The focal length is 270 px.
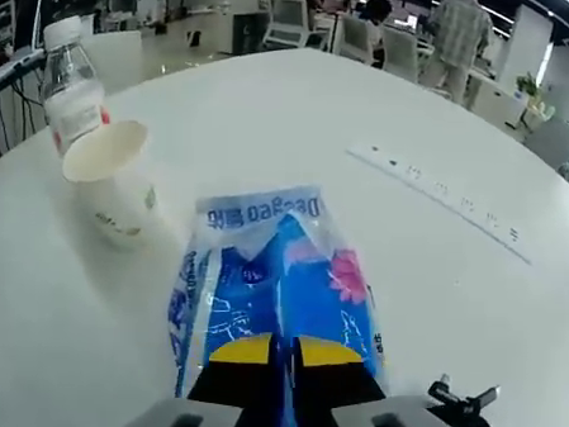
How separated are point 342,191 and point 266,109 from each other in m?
0.205

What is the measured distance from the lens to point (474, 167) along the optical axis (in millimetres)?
365

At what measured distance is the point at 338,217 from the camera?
241 mm

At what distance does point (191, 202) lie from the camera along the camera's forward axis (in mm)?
234

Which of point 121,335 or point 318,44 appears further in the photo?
point 318,44

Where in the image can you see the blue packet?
(278, 289)

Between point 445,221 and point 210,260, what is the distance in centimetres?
24.2

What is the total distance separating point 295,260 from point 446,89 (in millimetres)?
2657

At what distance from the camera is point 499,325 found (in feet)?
0.553

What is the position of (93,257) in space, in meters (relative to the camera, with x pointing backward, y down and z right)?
(-0.177, 0.035, -0.157)

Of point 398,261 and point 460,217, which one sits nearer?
point 398,261

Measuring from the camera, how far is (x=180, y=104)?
387 millimetres

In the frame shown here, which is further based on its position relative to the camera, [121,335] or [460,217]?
[460,217]

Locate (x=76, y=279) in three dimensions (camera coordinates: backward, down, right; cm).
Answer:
(-16.1, 5.1, -16.4)

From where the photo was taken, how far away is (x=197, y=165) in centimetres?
27.5

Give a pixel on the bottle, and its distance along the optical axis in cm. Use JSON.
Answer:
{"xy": [72, 93], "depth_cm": 13.9}

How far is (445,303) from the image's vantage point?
18.4cm

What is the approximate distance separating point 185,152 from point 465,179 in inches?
15.11

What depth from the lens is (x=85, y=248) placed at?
18.1 cm
